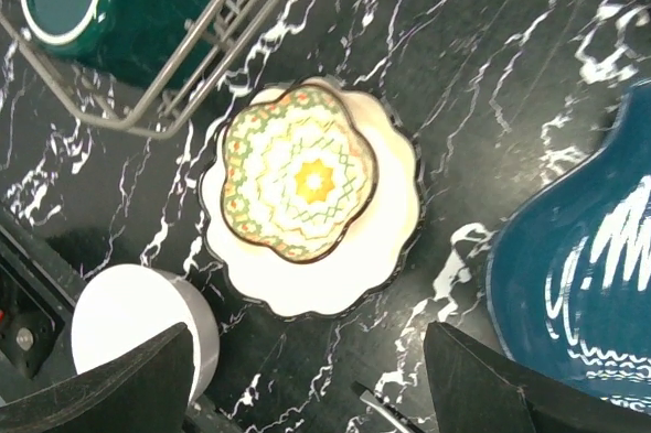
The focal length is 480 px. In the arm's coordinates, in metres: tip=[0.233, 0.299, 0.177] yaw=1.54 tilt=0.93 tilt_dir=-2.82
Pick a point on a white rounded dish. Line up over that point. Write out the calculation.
White rounded dish: at (317, 287)
Spot straight below the gripper: (407, 291)
Error right in the picture ≈ -0.041 m
Error up in the picture ≈ 0.005 m
Picture right, in the arm's axes = (cos(yaw), sin(yaw)) = (cos(1.54), sin(1.54)) = (0.031, 1.000)
Picture up, in the arm's axes = (-sin(yaw), cos(yaw)) = (-1.000, 0.031)
Move = error right * picture right + error up * picture up = -0.041 * (0.031, 1.000) + 0.005 * (-1.000, 0.031) = (-0.006, -0.041) m
New position = tip + move = (0.233, 0.299) + (-0.006, -0.041) = (0.227, 0.258) m
Length of the move = sqrt((-0.006)^2 + (-0.041)^2) = 0.041 m
Lined up before the move (within 0.02 m)? 0.041 >= 0.02, so no
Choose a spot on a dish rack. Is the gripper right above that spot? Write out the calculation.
Dish rack: at (226, 26)
Spot straight below the gripper: (407, 291)
Error right in the picture ≈ -0.126 m
Error up in the picture ≈ 0.183 m
Picture right, in the arm's axes = (cos(yaw), sin(yaw)) = (cos(1.54), sin(1.54)) = (0.031, 1.000)
Picture up, in the arm's axes = (-sin(yaw), cos(yaw)) = (-1.000, 0.031)
Move = error right * picture right + error up * picture up = -0.126 * (0.031, 1.000) + 0.183 * (-1.000, 0.031) = (-0.187, -0.120) m
New position = tip + move = (0.233, 0.299) + (-0.187, -0.120) = (0.046, 0.179) m
Length of the move = sqrt((-0.187)^2 + (-0.120)^2) = 0.222 m
Lined up (within 0.02 m)? 0.222 >= 0.02, so no
